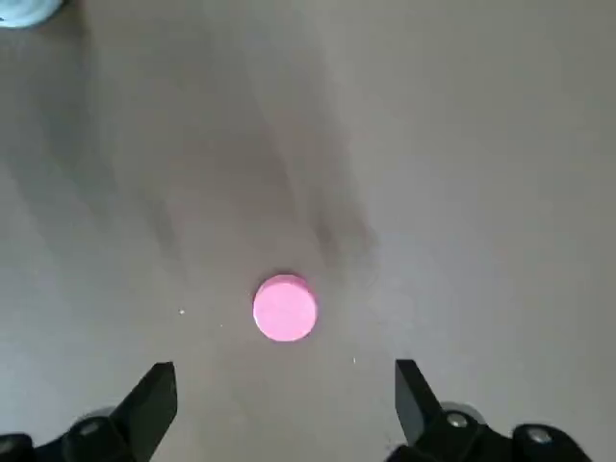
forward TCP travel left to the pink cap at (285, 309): 0.069 meters
